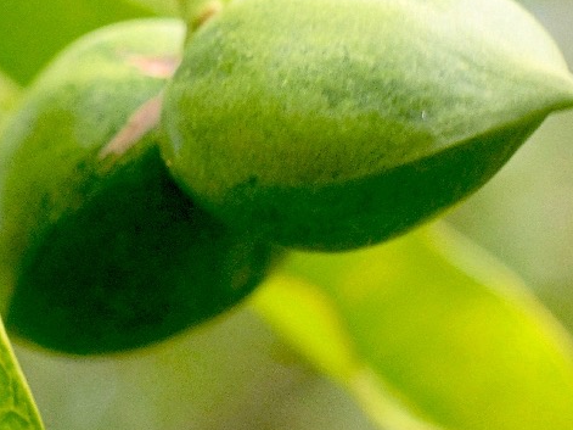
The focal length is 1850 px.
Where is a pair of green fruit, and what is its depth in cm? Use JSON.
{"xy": [254, 140], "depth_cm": 15.7}
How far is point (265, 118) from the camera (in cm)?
15.7
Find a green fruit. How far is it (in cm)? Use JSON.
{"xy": [357, 100], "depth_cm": 15.5}
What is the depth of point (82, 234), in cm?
18.0
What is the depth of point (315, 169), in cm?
15.4
